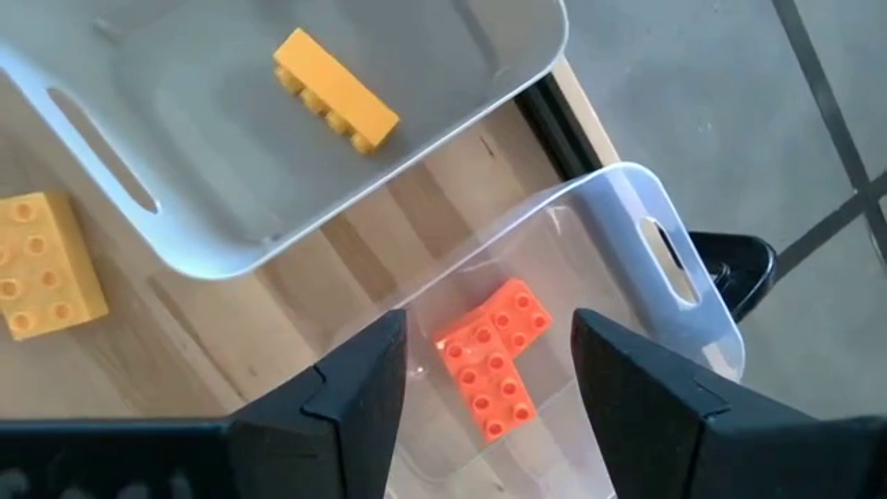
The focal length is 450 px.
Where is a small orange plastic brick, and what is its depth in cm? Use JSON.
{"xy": [478, 362], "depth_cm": 23.4}
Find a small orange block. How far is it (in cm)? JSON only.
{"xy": [50, 291], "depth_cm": 20.7}
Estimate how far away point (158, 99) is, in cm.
23.1
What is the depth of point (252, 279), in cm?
24.9
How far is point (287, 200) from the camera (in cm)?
25.0
